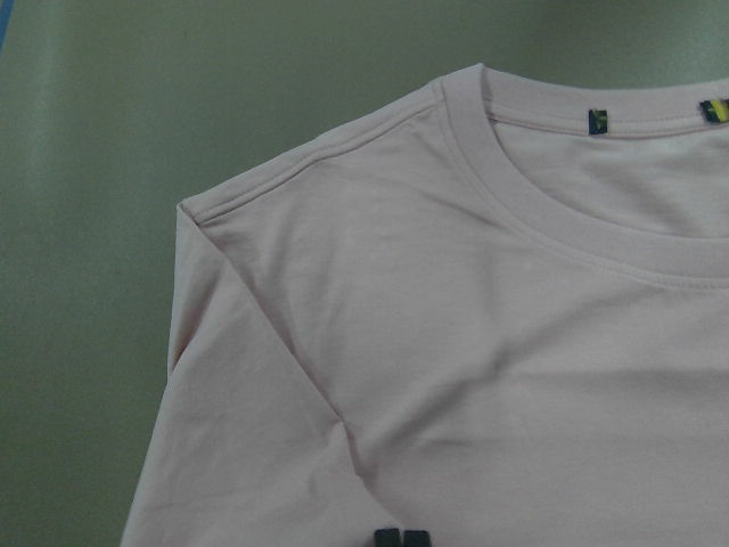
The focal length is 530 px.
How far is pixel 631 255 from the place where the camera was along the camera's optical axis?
0.709 feet

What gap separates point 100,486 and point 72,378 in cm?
5.0

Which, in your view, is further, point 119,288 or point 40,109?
point 40,109

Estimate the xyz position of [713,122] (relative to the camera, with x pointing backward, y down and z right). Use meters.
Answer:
(-0.226, -0.066, 0.149)

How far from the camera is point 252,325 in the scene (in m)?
0.233

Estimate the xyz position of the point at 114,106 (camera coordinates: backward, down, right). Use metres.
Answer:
(-0.283, -0.091, -0.134)

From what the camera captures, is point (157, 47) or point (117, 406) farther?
point (157, 47)

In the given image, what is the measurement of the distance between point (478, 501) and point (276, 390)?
0.301 ft

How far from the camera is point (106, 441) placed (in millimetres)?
231

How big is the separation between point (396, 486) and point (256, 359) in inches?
3.07

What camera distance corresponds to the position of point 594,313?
0.212 m

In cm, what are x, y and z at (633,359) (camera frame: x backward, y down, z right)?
(-20.5, 3.2, 10.4)

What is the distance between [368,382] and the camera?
219 mm

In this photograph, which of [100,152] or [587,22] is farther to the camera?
[100,152]

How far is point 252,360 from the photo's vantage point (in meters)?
0.229

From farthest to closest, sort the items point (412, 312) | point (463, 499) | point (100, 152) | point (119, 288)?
point (100, 152)
point (119, 288)
point (412, 312)
point (463, 499)

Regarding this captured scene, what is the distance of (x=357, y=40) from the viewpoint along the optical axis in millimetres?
271

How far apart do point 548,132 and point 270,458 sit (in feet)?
0.606

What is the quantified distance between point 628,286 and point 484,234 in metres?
0.061

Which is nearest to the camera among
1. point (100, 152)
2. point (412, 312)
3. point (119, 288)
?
point (412, 312)

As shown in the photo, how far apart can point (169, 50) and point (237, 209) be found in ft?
0.360

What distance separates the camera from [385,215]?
0.239 metres

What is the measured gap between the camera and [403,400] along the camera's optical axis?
0.704 ft
